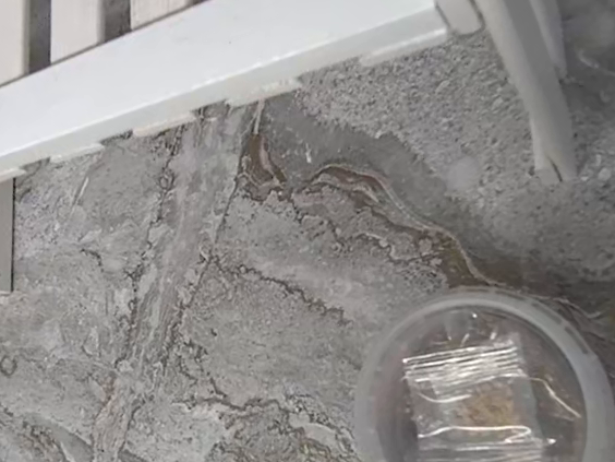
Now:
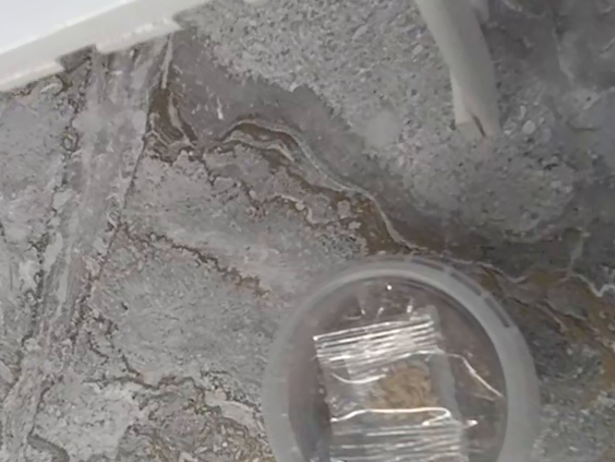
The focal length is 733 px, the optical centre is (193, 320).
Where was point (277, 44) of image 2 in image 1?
[364, 95]
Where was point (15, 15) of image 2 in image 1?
[160, 75]
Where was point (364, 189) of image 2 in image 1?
[445, 228]
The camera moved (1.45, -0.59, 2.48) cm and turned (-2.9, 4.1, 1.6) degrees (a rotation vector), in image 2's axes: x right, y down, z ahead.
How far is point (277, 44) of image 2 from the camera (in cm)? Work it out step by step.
Match in image 1: (364, 95)
Lens distortion: small, but non-square pixels can throw off triangulation
Depth by eye ≈ 28.0 cm
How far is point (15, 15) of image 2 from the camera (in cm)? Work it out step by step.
Match in image 1: (160, 75)
Lens distortion: small, but non-square pixels can throw off triangulation
Depth by eye ≈ 15.5 cm
